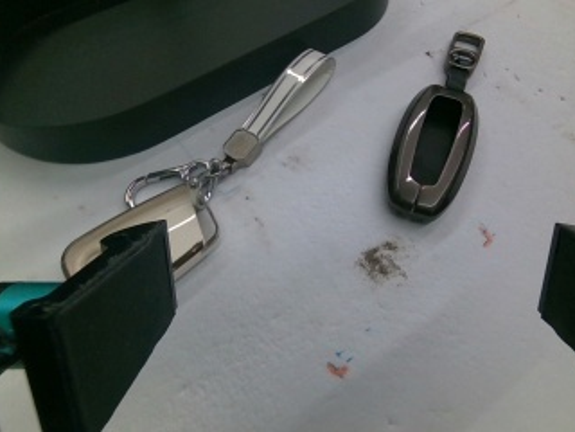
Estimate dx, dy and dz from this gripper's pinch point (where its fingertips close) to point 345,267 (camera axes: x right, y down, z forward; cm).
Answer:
(0.9, 1.7, 7.2)

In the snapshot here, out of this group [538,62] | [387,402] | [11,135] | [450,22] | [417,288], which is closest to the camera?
[387,402]

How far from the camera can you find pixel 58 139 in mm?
205

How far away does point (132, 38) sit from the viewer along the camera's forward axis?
272 millimetres

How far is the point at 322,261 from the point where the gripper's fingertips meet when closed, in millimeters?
75

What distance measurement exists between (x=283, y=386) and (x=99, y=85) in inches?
8.25

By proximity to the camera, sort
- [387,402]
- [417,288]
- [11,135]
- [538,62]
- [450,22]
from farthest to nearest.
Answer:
[450,22], [538,62], [11,135], [417,288], [387,402]

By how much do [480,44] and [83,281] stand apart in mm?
277

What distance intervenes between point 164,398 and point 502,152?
0.21m

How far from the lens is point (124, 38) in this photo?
27.2 centimetres

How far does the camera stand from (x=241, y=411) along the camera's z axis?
0.513 ft

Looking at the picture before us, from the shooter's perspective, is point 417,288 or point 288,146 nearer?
point 417,288

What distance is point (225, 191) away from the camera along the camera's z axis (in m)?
0.21

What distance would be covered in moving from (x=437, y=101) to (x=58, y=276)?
0.697 feet

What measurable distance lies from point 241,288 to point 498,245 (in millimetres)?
127

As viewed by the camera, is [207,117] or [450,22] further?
[450,22]

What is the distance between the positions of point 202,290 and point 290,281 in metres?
0.04

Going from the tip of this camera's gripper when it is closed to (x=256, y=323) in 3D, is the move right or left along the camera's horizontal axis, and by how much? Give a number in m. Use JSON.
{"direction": "left", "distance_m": 0.032}

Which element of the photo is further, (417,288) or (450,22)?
(450,22)

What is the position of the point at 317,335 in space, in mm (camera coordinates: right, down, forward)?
(13, 52, 169)

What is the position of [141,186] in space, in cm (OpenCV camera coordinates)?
(-7.6, -1.6, 21.0)

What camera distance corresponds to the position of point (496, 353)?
161 millimetres

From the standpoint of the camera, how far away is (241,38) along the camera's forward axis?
268 millimetres

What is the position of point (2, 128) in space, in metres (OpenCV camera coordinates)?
(-0.141, -0.043, 0.204)

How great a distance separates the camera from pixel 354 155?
0.710 feet

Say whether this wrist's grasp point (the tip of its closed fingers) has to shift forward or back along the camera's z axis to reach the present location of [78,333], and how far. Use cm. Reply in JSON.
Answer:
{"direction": "back", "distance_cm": 5.1}

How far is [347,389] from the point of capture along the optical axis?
0.16 m
